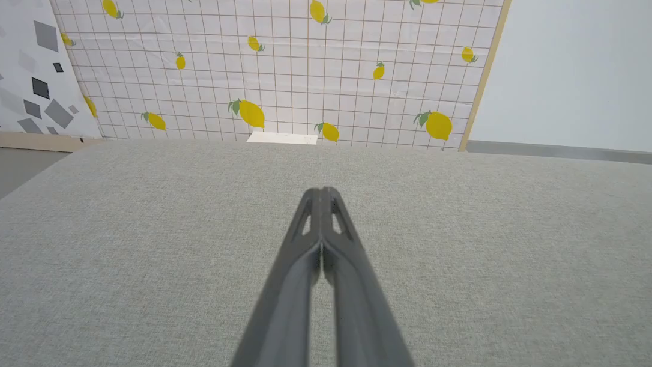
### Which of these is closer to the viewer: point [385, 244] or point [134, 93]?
point [385, 244]

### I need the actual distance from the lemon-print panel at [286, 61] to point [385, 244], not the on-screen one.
0.644 metres

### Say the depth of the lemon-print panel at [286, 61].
0.760 metres

